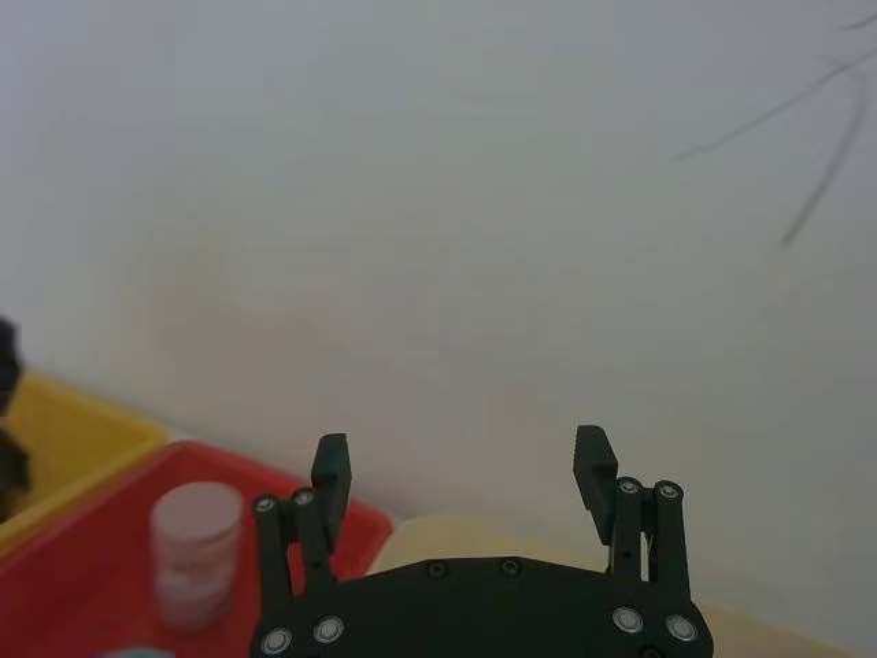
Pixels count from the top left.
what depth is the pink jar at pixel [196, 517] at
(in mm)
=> Approximately 315 millimeters.
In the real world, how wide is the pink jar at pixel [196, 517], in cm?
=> Roughly 4.6 centimeters.
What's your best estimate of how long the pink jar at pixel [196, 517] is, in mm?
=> About 91 millimeters, I think.
